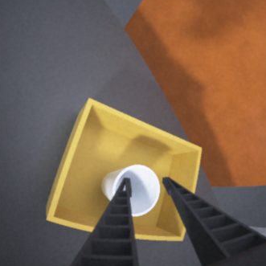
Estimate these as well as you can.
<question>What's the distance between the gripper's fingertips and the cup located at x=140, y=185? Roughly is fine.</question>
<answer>16 centimetres</answer>
